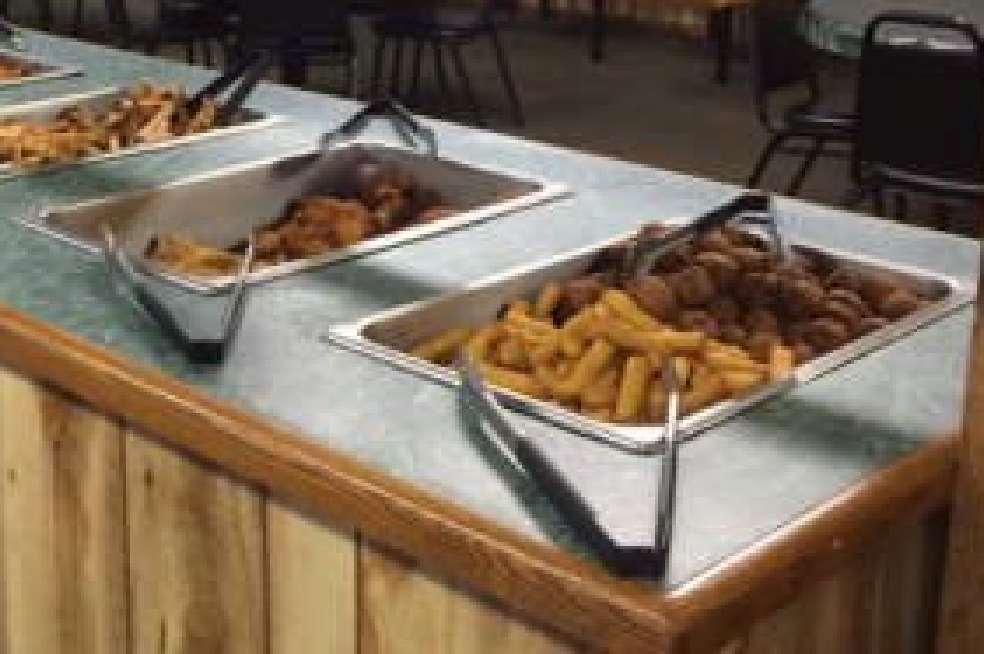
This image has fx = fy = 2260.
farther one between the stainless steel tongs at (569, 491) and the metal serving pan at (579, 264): metal serving pan
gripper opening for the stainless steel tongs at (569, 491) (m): 0.12
